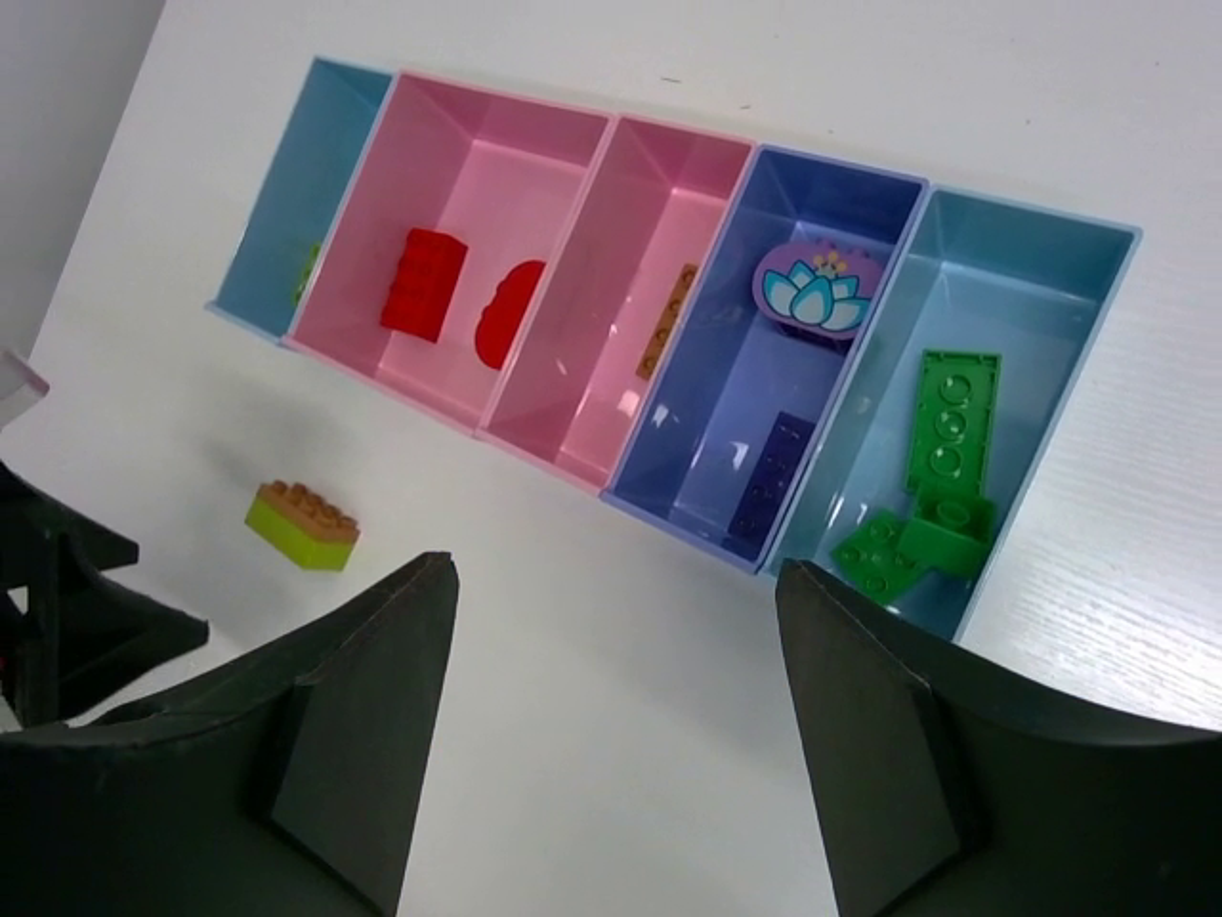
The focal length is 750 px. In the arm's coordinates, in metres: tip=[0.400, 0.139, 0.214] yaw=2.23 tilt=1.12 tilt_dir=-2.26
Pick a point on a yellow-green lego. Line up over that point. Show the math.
Yellow-green lego: at (312, 554)
Going straight down, the gripper lands at: (821, 607)
Gap right in the picture ≈ -0.290 m
Gap up in the picture ≈ 0.037 m
Picture right, in the arm's axes = (cos(yaw), sin(yaw)) = (cos(2.23), sin(2.23)) = (-0.612, 0.790)
Picture up, in the arm's axes = (-sin(yaw), cos(yaw)) = (-0.790, -0.612)
Move = gap right × picture right + gap up × picture up = -0.290 × (-0.612, 0.790) + 0.037 × (-0.790, -0.612) = (0.148, -0.252) m
Goal = tip + move = (0.400, 0.139) + (0.148, -0.252) = (0.548, -0.113) m
Distance to move = √(0.148² + (-0.252)²) = 0.292 m
Lined up already (within 0.02 m)? 0.292 ≥ 0.02, so no
